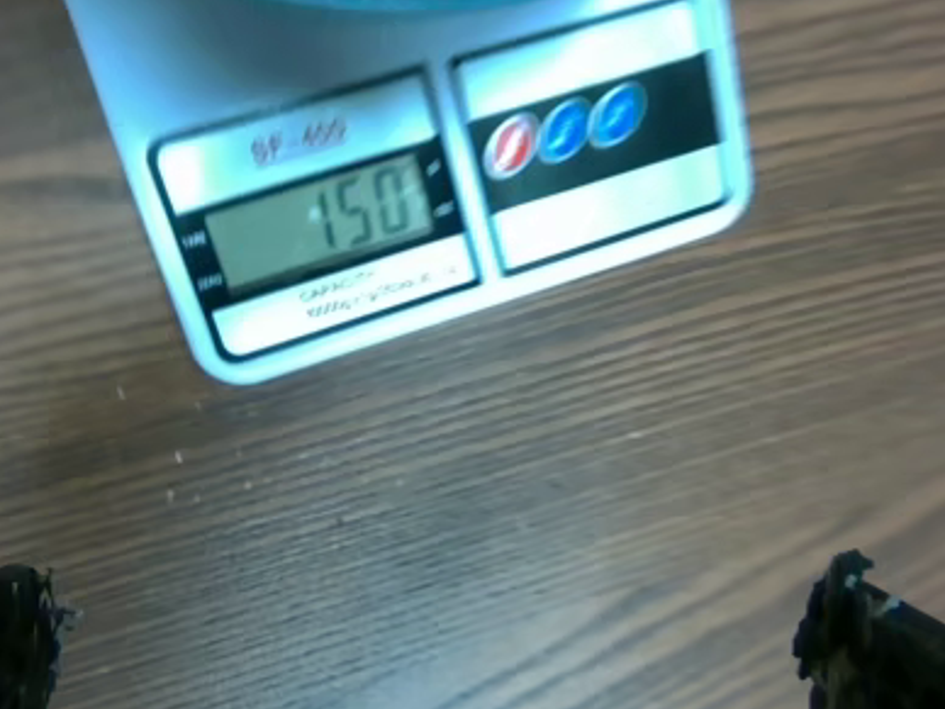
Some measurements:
<question>From the camera, how far is the small white scale @ <388, 235>? No need to be exact. Don't use digits.</question>
<answer>eight inches</answer>
<question>To grab the small white scale @ <388, 235>, do I steer left or right?</question>
<answer>left</answer>
